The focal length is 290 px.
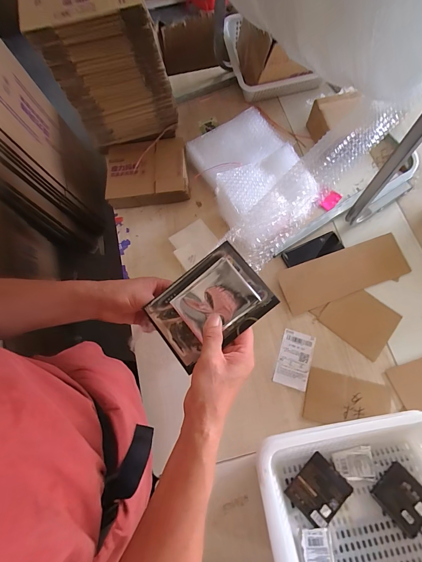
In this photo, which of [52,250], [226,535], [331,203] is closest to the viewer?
[226,535]

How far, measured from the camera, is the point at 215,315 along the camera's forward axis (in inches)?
14.91

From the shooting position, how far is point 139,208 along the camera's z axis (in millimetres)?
846

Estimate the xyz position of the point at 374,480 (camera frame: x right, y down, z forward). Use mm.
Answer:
(306, 374, 536)

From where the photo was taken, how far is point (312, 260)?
0.754 meters

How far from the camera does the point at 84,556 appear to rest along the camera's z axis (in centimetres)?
26.7

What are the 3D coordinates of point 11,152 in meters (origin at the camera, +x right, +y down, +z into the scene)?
(-0.765, -0.494, 1.094)

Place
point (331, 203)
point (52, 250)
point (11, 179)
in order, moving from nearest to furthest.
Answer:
point (331, 203) < point (11, 179) < point (52, 250)

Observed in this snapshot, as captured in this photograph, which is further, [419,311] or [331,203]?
[331,203]

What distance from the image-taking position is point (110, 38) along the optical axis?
2.002 feet

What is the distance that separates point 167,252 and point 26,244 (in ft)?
2.632

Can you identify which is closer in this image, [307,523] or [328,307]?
[307,523]

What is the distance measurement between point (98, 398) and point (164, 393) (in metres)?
0.276

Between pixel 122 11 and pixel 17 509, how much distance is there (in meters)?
0.781

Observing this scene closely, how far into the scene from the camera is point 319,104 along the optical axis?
0.830 metres

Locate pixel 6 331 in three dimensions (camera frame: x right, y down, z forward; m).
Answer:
(-0.286, 0.070, 0.400)

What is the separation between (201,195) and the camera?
82.6cm

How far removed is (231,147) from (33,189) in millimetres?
884

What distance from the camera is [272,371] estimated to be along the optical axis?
682 mm

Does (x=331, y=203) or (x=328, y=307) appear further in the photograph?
(x=331, y=203)

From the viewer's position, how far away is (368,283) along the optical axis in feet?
2.433

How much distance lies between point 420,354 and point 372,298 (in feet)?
0.544

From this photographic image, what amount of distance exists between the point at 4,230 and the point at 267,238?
3.644 ft
